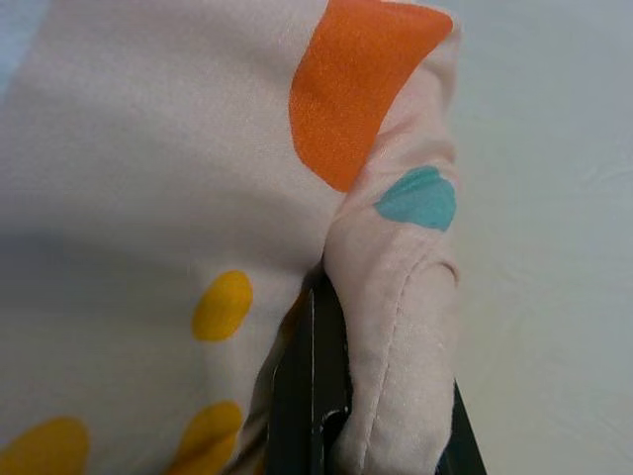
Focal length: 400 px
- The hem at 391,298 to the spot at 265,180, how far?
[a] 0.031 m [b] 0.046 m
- a
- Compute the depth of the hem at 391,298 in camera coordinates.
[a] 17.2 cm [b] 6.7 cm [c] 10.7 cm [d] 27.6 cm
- b
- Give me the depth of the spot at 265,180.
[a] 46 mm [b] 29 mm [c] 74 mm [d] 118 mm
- c
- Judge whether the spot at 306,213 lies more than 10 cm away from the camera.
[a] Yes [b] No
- b
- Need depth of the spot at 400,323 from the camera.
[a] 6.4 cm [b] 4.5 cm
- a
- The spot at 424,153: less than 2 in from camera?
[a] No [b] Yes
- a
